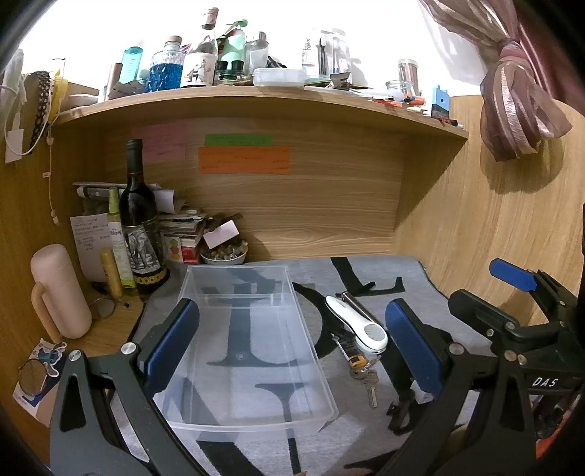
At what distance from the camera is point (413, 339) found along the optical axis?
0.245 feet

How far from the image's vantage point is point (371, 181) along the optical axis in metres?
0.544

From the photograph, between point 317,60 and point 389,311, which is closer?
point 389,311

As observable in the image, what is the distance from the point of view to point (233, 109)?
341mm

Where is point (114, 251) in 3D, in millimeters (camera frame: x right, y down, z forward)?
(-333, 27, 323)

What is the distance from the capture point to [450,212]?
38.8 cm

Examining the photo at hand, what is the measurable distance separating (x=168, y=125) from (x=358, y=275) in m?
0.550

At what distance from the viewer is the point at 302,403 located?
210 millimetres

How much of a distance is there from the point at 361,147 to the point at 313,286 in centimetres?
34.7

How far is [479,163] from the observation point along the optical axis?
11.70 inches

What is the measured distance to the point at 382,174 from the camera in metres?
0.541

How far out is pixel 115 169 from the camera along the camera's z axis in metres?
0.400

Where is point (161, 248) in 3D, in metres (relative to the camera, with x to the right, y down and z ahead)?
(-0.227, 0.020, 0.342)

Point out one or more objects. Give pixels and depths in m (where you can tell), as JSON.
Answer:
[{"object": "cluttered shelf", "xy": [256, 95], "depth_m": 0.242}, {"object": "yellow tag", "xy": [358, 362], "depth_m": 0.261}, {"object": "pink flask", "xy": [60, 293]}, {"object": "clear plastic bin", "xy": [252, 341]}, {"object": "wine bottle", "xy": [141, 223], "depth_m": 0.293}]

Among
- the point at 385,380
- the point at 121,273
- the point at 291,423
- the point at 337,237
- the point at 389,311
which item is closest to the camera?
the point at 389,311

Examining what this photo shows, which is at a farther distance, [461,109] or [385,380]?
[461,109]

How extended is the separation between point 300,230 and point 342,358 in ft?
1.120

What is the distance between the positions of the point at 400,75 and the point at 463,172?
0.936 feet
